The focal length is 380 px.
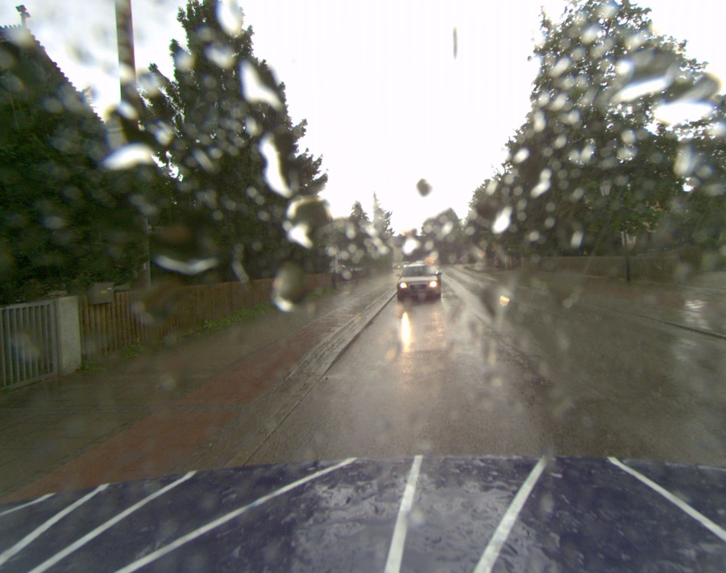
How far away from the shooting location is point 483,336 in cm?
776

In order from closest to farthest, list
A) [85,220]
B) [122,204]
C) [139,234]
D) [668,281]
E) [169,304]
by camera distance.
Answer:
[85,220]
[122,204]
[139,234]
[169,304]
[668,281]

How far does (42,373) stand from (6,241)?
174 cm

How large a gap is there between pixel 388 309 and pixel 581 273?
12538 millimetres

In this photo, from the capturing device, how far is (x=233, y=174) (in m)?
11.9

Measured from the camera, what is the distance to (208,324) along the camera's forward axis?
374 inches

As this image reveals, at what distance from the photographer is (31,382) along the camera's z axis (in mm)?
5600

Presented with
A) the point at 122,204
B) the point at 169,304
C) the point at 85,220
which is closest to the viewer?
the point at 85,220

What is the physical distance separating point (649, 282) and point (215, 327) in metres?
14.9

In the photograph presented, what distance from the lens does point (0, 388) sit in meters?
5.20

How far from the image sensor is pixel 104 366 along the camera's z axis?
665 cm

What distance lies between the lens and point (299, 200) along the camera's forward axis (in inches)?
548

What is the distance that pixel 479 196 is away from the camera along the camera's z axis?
49.9 m

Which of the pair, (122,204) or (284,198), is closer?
(122,204)

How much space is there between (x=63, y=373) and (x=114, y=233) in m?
2.23

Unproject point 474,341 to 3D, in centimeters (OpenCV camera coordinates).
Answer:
(230, 111, 736)

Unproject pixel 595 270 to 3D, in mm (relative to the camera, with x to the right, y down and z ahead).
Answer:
(11757, -780, 17325)

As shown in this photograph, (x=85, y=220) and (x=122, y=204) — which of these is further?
(x=122, y=204)

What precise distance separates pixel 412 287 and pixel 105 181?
9.98 meters

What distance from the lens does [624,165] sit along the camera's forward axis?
20871 millimetres

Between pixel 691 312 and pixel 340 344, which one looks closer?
pixel 340 344

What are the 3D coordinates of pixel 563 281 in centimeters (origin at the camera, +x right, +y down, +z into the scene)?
(1057, -25, 1828)

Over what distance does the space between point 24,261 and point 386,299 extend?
11.1 metres
